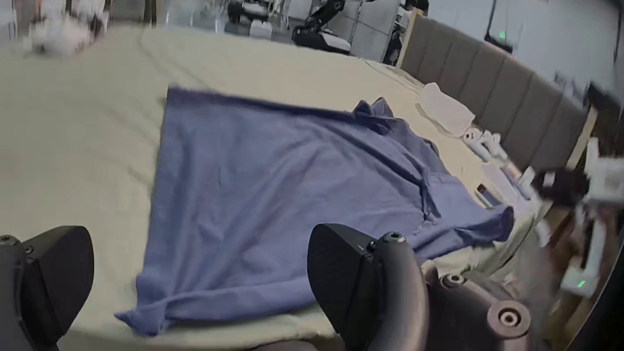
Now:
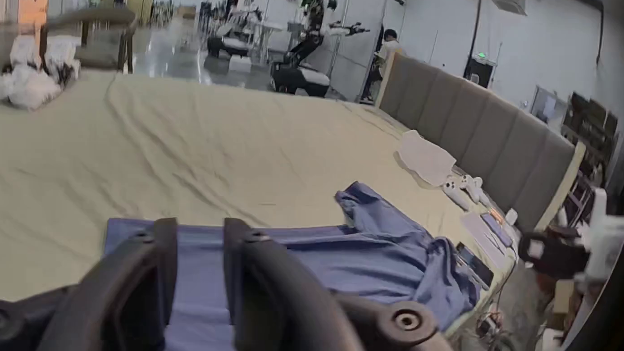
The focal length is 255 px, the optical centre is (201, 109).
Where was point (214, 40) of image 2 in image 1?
[235, 6]
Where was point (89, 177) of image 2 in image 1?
[131, 103]
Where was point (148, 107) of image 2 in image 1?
[181, 51]
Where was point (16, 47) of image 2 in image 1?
[46, 2]
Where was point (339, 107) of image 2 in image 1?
[362, 63]
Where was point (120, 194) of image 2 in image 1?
[164, 116]
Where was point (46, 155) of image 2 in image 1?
[86, 87]
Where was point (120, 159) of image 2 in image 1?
[160, 90]
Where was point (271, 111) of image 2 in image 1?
[298, 61]
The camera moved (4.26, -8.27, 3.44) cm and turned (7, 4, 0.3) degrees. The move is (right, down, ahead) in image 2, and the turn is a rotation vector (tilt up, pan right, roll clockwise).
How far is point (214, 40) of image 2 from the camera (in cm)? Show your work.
Match in image 1: (235, 6)
Lens distortion: too large to triangulate
Depth by eye ≈ 426.4 cm
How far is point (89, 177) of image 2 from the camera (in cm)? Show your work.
Match in image 1: (131, 103)
Lens distortion: too large to triangulate
Depth by eye ≈ 45.7 cm
